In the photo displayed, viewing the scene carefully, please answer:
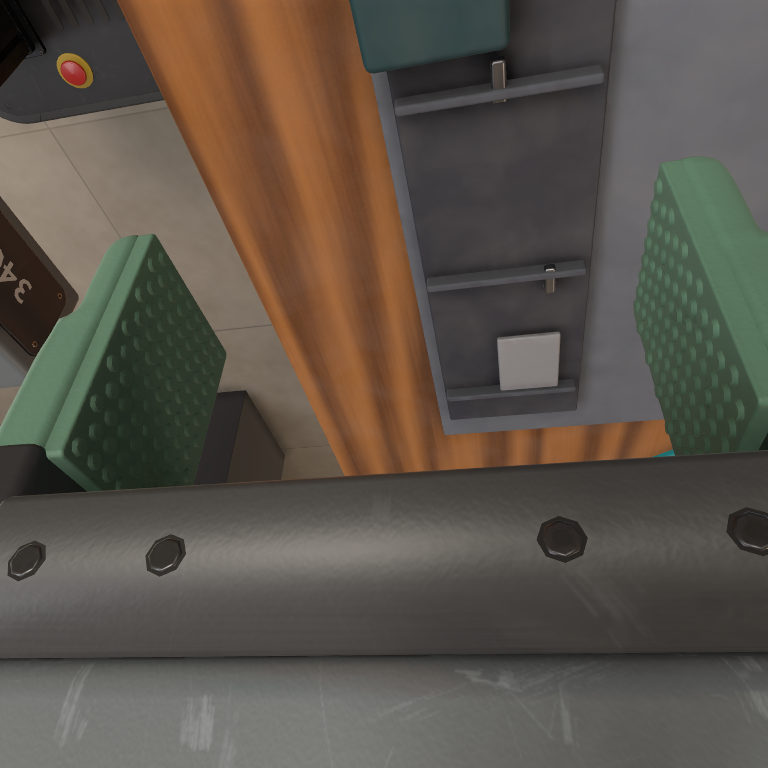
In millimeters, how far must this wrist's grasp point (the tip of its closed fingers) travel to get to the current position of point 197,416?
54

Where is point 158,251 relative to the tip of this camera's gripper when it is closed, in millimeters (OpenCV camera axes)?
(-50, -3, -6)

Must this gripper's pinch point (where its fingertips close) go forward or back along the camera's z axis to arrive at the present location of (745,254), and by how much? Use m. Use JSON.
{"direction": "back", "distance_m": 0.041}

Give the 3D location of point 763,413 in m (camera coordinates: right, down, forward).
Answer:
(0.047, 0.004, 0.076)

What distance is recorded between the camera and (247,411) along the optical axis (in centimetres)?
184.3

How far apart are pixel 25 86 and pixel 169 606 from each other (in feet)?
3.425

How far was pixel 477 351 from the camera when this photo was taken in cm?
51.9

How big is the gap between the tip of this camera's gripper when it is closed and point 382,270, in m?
0.354

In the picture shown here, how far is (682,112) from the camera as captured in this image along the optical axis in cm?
35.9

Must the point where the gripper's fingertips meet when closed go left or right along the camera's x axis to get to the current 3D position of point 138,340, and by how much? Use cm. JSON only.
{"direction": "left", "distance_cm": 5.0}

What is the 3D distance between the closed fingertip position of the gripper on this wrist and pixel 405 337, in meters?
0.409

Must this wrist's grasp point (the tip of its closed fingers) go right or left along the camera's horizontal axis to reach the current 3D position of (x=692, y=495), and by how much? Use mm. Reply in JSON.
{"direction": "right", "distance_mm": 26}

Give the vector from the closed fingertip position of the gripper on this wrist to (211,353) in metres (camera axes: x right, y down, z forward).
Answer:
(-0.045, 0.016, 0.014)

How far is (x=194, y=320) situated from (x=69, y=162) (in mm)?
1342

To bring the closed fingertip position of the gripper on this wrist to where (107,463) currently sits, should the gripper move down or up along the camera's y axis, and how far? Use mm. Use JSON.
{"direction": "down", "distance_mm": 36}

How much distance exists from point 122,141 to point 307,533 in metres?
1.347

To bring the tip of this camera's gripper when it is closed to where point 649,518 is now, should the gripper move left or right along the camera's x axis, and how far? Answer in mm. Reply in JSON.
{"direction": "right", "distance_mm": 22}

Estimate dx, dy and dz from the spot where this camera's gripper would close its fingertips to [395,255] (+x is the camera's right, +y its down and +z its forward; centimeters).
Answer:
(0.4, -7.4, 33.6)

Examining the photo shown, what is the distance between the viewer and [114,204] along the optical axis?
1.332 metres

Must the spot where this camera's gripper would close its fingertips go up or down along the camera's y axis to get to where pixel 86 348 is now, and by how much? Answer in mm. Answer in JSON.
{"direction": "down", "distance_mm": 17}
